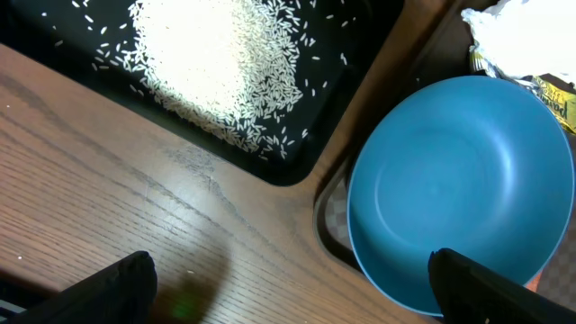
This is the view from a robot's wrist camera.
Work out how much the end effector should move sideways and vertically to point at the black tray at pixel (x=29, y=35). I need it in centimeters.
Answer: To point right at the black tray at pixel (x=29, y=35), I need to shift 19.7 centimetres to the left and 6.2 centimetres up.
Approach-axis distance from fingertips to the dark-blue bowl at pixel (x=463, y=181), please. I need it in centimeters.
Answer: Counting only the direction the gripper points, the dark-blue bowl is ahead of the jaw tips by 17.6 centimetres.
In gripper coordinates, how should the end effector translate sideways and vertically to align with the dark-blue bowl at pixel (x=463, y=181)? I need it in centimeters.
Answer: The alignment correction needed for the dark-blue bowl at pixel (x=463, y=181) in the gripper's own frame is 16.9 centimetres to the right and 6.9 centimetres down.
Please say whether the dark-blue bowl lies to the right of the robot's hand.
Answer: yes
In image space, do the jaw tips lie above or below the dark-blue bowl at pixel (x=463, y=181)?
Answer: The jaw tips appear below the dark-blue bowl at pixel (x=463, y=181) in the image.
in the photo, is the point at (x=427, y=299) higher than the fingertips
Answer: No.
